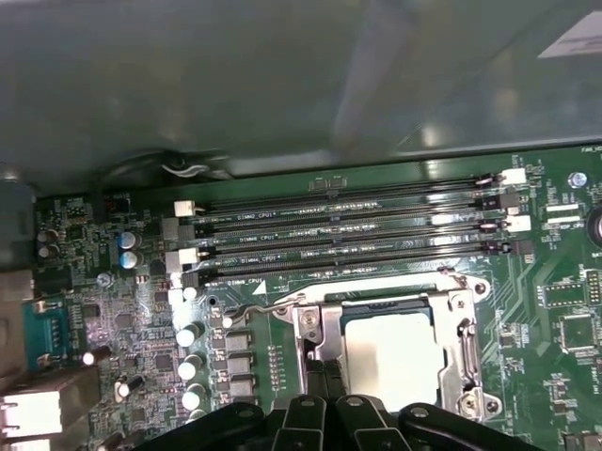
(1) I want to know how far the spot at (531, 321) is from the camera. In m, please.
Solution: 0.175
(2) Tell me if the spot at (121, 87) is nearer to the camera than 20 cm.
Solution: Yes.
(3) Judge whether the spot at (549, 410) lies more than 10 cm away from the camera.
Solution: Yes.
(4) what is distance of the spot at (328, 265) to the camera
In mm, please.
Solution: 174
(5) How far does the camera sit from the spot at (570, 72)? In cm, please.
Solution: 8.8
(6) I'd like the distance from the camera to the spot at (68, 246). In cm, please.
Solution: 17.6
